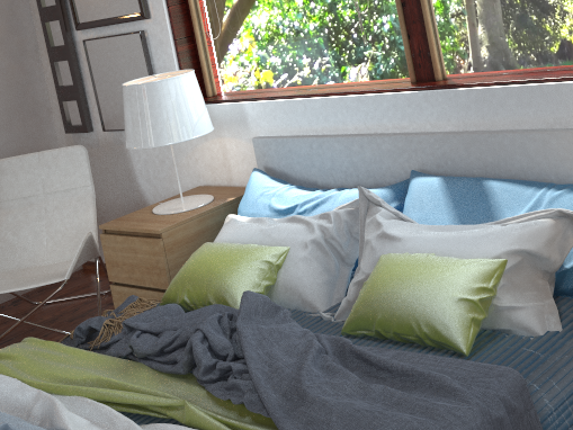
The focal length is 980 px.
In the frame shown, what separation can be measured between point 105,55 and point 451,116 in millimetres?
2091

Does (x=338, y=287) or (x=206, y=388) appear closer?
(x=206, y=388)

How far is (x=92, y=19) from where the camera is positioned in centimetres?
505

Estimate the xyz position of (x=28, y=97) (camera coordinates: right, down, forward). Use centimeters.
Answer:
(-145, -65, 549)

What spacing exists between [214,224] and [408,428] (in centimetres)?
216

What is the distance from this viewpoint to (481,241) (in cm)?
312

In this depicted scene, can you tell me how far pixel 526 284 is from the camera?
3105 mm

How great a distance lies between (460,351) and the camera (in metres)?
2.91

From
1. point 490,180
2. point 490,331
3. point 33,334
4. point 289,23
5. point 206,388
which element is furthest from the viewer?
point 33,334

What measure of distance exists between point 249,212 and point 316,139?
0.42 m

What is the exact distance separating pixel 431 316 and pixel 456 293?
0.10 m

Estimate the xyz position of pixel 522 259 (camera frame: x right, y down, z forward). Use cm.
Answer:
(72, 13, 310)

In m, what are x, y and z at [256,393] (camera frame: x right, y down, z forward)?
(-0.08, 0.45, 2.69)

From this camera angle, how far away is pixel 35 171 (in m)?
4.99

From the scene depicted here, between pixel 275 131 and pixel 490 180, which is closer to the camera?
pixel 490 180

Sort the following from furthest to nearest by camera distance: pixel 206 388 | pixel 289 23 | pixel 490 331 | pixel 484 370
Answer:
pixel 289 23
pixel 490 331
pixel 206 388
pixel 484 370

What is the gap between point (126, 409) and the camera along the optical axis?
116 inches

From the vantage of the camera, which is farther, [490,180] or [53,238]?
[53,238]

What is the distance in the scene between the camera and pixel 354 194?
390 centimetres

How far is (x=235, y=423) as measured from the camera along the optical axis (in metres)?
2.67

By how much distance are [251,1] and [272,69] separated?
0.33 m

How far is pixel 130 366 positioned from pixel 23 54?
2.83m

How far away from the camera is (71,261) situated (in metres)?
4.86
